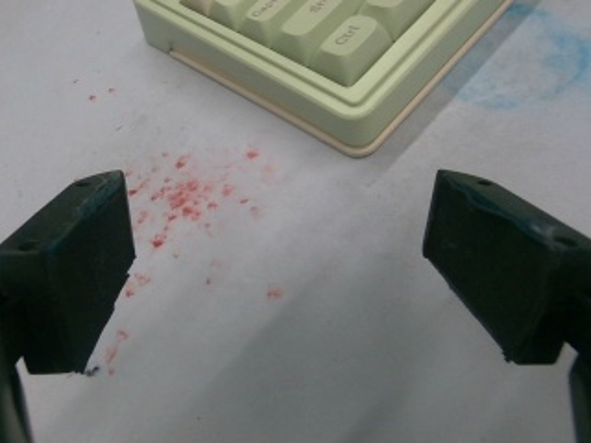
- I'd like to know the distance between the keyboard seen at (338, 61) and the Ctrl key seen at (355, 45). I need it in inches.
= 0.3
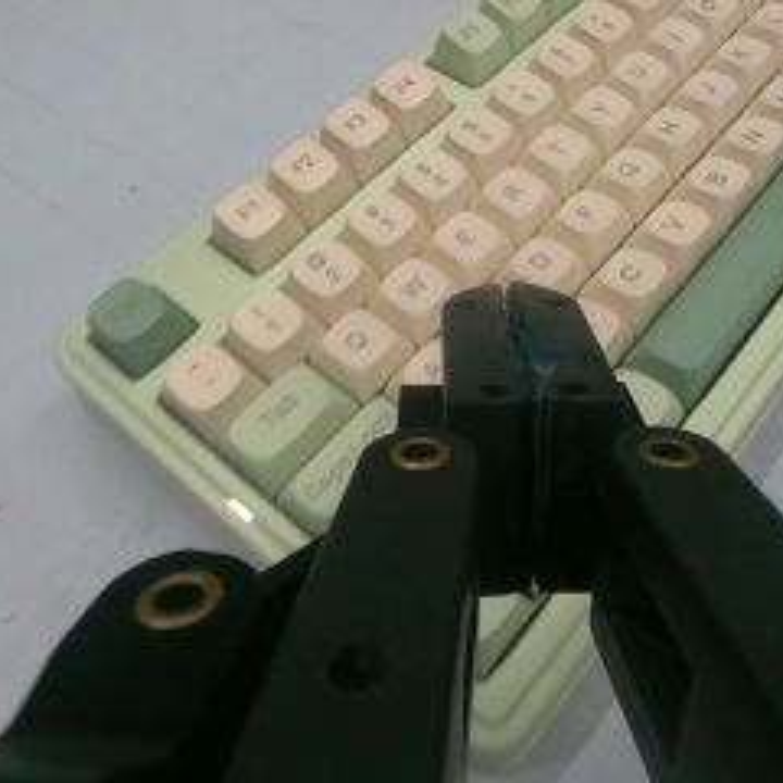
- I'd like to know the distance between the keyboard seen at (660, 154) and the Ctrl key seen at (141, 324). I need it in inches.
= 5.3
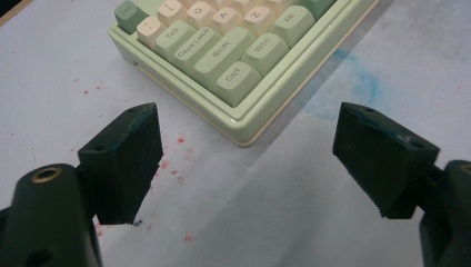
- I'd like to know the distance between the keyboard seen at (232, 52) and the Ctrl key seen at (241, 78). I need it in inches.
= 0.8
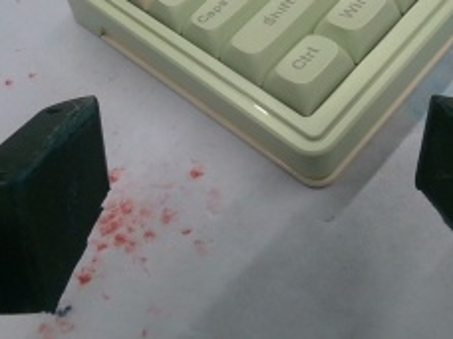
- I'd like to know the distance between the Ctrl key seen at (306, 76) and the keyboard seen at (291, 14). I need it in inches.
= 0.9
